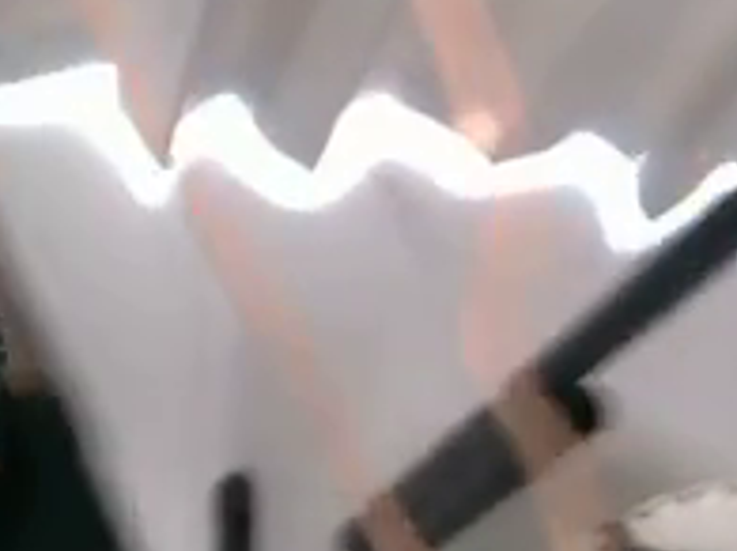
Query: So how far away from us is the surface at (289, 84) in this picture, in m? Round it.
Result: Its depth is about 1.31 meters.
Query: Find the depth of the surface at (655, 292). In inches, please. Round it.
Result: Its depth is about 17 inches.
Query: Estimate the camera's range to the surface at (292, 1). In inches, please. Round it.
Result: The surface at (292, 1) sits about 48 inches away.
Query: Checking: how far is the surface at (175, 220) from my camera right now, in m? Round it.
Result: Close to 1.31 meters.
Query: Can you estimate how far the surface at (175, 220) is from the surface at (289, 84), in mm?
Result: Estimated: 188 millimeters.
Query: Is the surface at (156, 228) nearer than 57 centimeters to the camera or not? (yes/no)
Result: no
